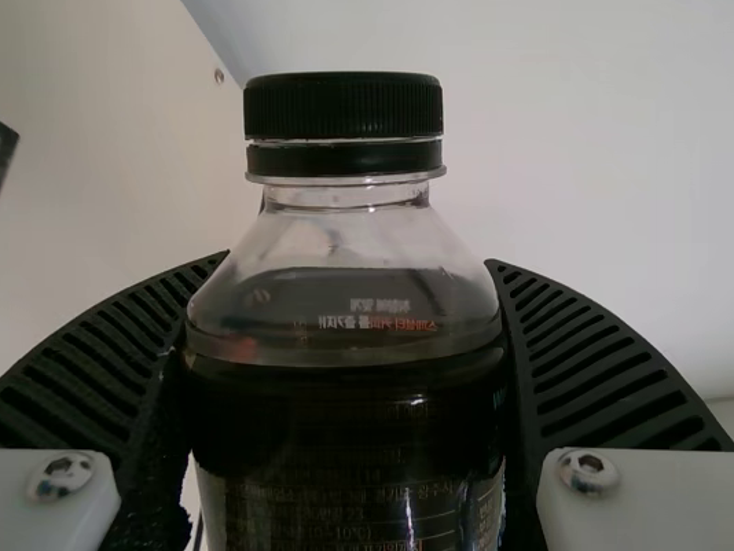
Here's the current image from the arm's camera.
depth to point x=373, y=111 (cm) = 9
range to point x=437, y=315 (cm) = 9
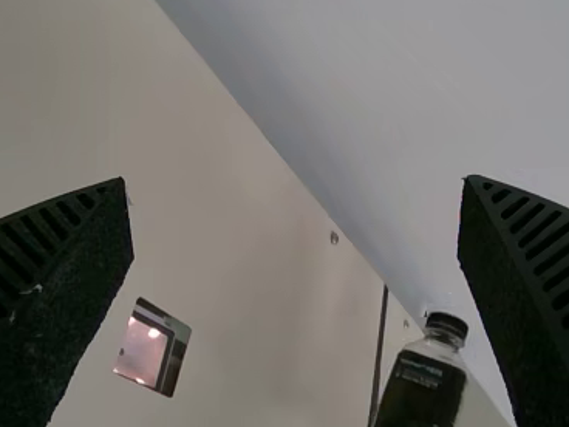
depth to point x=354, y=404 (cm) = 69
range to point x=263, y=16 (cm) = 49
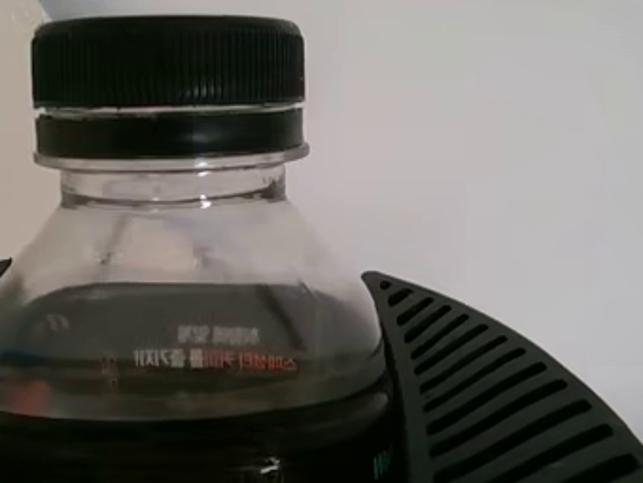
depth to point x=638, y=387 (cm) = 122
range to point x=178, y=118 (cm) = 9
